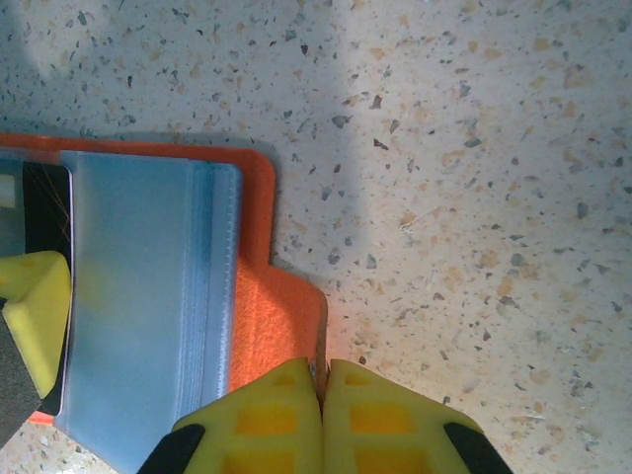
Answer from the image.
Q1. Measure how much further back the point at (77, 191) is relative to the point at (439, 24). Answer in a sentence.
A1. From the camera, the point at (77, 191) is more distant than the point at (439, 24) by 0.031m.

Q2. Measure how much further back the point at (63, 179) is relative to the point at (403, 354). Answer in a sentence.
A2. From the camera, the point at (63, 179) is more distant than the point at (403, 354) by 0.022m.

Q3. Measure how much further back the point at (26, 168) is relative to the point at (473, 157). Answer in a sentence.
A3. From the camera, the point at (26, 168) is more distant than the point at (473, 157) by 0.036m.

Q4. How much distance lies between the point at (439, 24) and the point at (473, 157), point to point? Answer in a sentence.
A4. Measured point to point, the point at (439, 24) and the point at (473, 157) are 0.031m apart.

